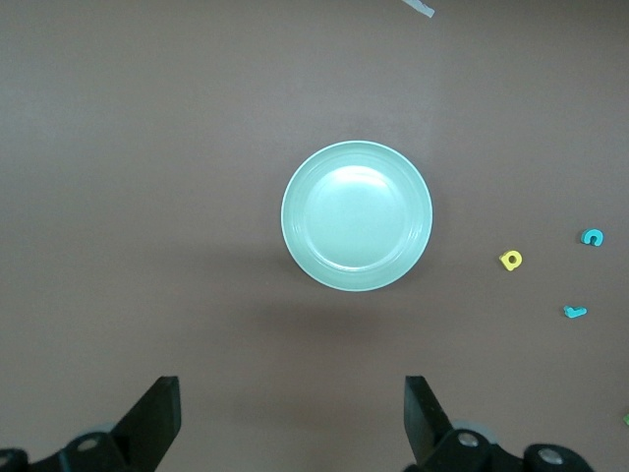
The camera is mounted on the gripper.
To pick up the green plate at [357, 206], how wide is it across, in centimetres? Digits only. 19.6
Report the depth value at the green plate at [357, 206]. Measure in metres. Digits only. 0.514
